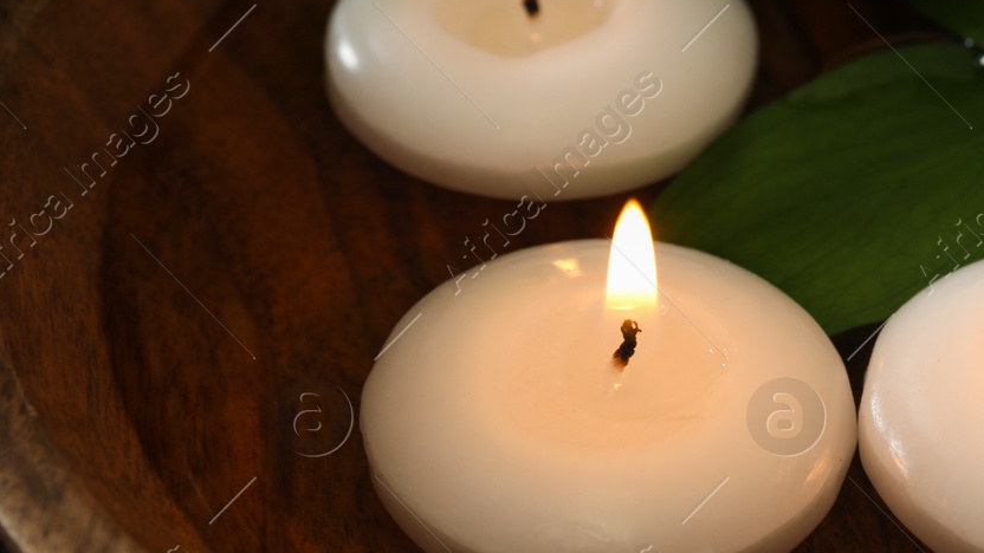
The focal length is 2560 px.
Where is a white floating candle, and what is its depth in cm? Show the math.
Pixel: (607, 421)
Endpoints: (361, 424), (849, 421)
Size in pixels = √((849 − 361)² + (424 − 421)²) = 488 px
Real size ≈ 4.4 cm
Distance = focal length × real size ÷ size in pixels = 2560 × 4.4 ÷ 488 = 23.1 cm
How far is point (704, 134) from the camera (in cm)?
26.4
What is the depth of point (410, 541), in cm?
23.2
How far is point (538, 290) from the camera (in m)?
0.241
